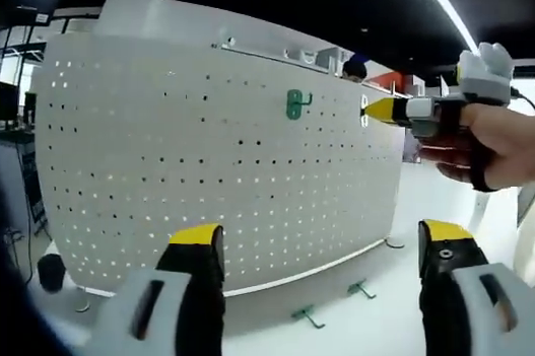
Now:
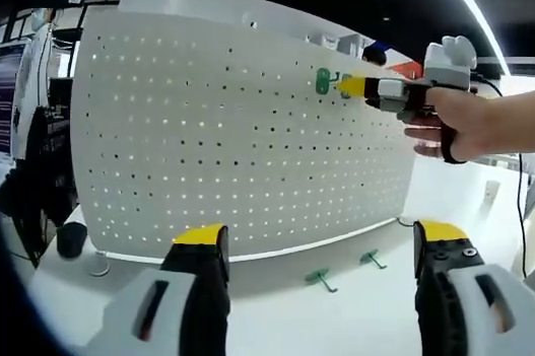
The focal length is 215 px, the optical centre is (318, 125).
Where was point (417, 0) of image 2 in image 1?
[396, 10]
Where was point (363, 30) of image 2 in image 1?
[342, 43]
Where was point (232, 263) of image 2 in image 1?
hidden
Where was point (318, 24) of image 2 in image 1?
[296, 38]
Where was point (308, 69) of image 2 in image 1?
[277, 94]
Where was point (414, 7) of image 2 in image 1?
[393, 17]
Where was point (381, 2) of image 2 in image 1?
[359, 13]
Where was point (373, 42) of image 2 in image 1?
[352, 54]
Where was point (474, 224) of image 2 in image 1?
hidden
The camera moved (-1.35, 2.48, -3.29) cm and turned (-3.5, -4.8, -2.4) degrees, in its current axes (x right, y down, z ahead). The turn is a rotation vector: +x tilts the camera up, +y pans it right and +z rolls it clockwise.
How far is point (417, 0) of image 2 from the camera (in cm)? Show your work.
Match in image 1: (396, 10)
Lens distortion: too large to triangulate
Depth by eye ≈ 252.0 cm
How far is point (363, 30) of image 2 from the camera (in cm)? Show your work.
Match in image 1: (342, 43)
Lens distortion: too large to triangulate
Depth by eye ≈ 347.4 cm
